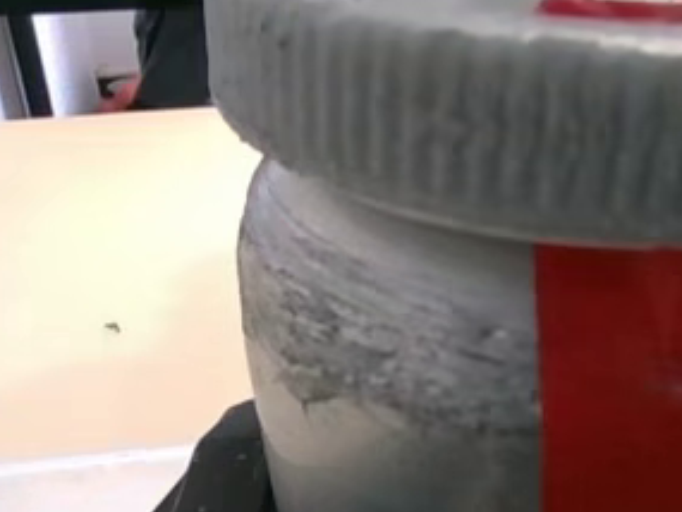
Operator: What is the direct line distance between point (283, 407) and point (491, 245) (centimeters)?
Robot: 1.9 cm
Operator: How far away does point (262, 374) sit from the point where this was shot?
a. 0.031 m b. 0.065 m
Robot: b. 0.065 m
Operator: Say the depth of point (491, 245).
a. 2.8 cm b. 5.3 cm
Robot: b. 5.3 cm
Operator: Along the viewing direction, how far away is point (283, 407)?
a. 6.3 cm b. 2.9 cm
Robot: a. 6.3 cm
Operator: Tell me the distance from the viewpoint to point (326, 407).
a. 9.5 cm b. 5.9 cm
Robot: b. 5.9 cm
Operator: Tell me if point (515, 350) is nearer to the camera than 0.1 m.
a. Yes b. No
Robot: a. Yes
